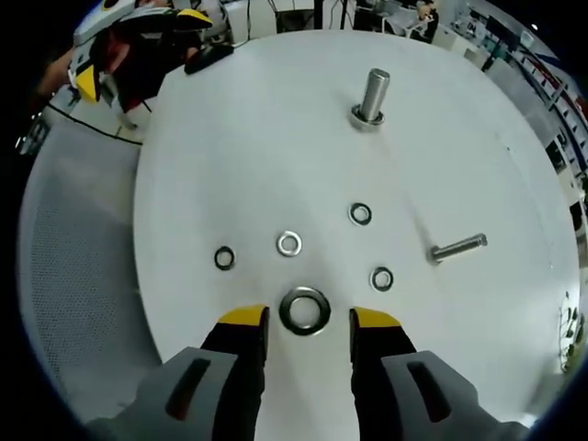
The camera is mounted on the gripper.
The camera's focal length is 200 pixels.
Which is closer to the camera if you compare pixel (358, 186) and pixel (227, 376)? Pixel (227, 376).
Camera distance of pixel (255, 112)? 19.0 centimetres.
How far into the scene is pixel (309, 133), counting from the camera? 17.6 centimetres.
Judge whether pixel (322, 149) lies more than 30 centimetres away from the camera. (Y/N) N.
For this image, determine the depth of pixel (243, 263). 13.9 centimetres.
